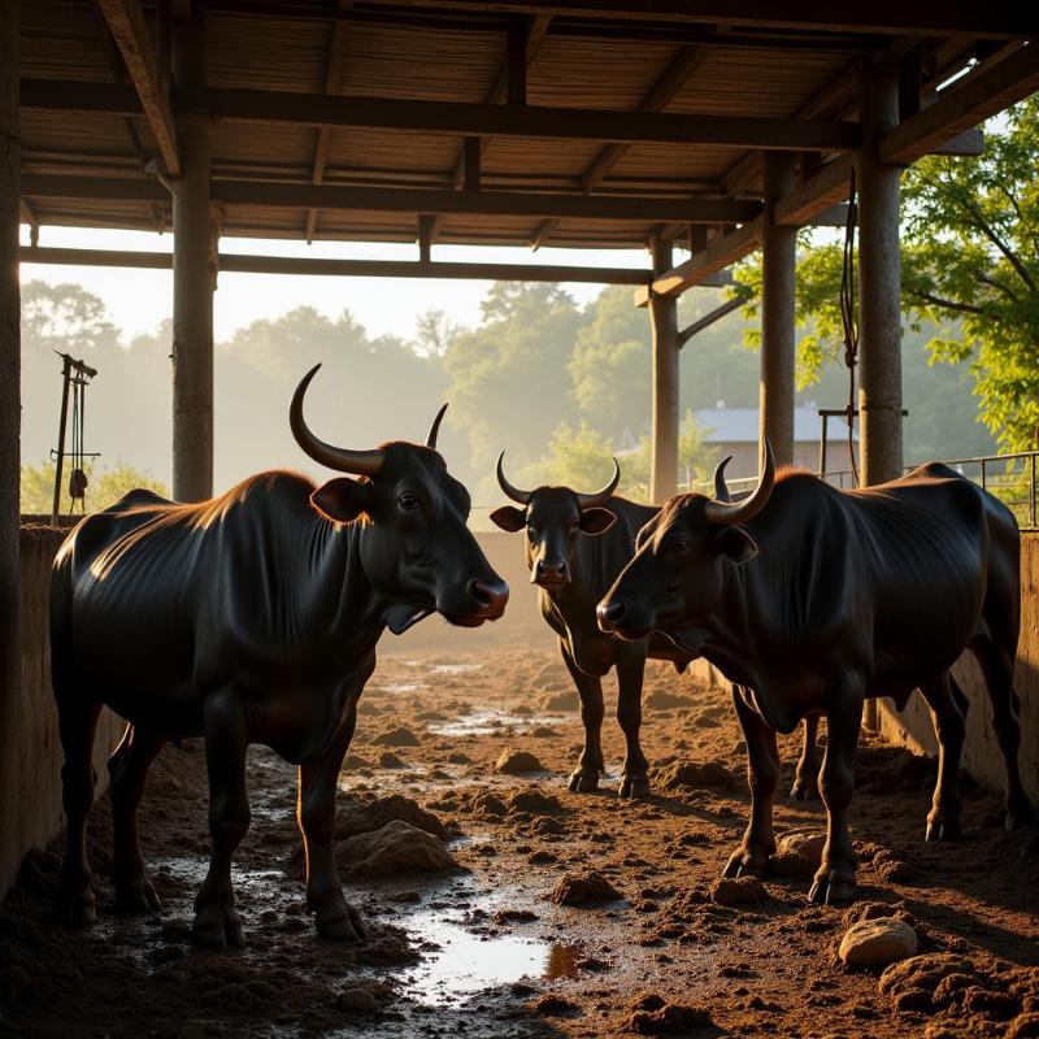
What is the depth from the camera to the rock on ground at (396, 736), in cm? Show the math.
Edge pixels: (372, 740), (418, 739)
Physical size across the line of sight ~ 37.0 cm
Size in the image = sqrt((418 - 372)**2 + (740 - 739)**2) = 46 px
Focal length ~ 1370 px
Depth = focal length * physical size / size in the image = 1370 * 37.0 / 46 = 1102.0 cm
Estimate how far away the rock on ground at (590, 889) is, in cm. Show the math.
Edge pixels: (550, 898), (619, 892)
Physical size across the line of sight ~ 31.2 cm
Size in the image = sqrt((619 - 550)**2 + (898 - 892)**2) = 69 px
Depth = focal length * physical size / size in the image = 1370 * 31.2 / 69 = 619.5 cm
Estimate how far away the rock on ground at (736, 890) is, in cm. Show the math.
Edge pixels: (710, 895), (768, 894)
Physical size across the line of sight ~ 25.8 cm
Size in the image = sqrt((768 - 710)**2 + (895 - 894)**2) = 58 px
Depth = focal length * physical size / size in the image = 1370 * 25.8 / 58 = 609.4 cm
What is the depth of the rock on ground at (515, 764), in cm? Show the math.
Edge pixels: (494, 765), (542, 765)
Physical size across the line of sight ~ 33.8 cm
Size in the image = 542 - 494 = 48 px
Depth = focal length * physical size / size in the image = 1370 * 33.8 / 48 = 964.7 cm
